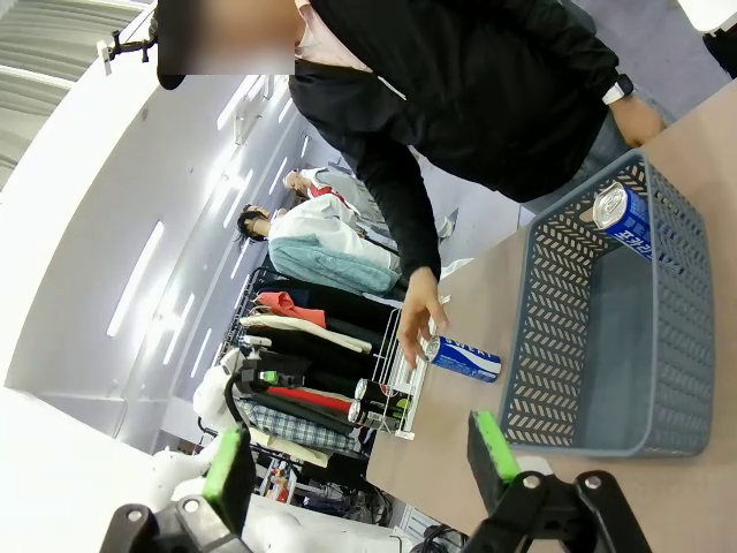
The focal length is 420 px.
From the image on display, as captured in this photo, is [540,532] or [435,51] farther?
[435,51]

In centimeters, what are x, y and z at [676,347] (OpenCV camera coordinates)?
(26.0, 5.3, 28.3)

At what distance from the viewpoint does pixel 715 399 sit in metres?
0.291

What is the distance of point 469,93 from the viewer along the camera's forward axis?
1.916 ft

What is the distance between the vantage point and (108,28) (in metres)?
1.851

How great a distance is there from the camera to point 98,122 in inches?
67.61

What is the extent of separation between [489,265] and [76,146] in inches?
78.98

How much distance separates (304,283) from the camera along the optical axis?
1842 millimetres

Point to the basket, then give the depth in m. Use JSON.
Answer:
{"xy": [598, 334], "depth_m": 0.493}

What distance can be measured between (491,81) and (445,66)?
0.076 m

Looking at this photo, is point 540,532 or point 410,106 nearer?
point 540,532

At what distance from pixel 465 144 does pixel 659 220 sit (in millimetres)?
402

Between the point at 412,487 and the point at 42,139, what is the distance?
2.222 m

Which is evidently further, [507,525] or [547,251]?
[547,251]

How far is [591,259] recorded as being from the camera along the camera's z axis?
1.777 feet

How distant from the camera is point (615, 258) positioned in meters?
0.504

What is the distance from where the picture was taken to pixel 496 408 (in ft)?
2.135

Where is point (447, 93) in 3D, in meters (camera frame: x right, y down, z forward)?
(0.120, -0.294, 0.589)
